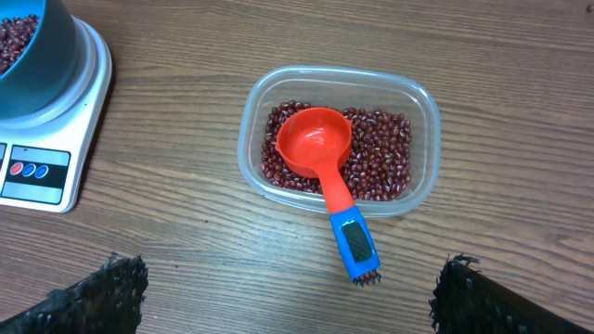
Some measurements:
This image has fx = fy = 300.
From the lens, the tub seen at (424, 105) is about 245 mm away.
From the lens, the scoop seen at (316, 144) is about 279 mm away.
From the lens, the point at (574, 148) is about 299 mm away.
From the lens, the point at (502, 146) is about 304 mm away.
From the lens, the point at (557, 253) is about 275 mm away.
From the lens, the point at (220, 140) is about 326 mm away.
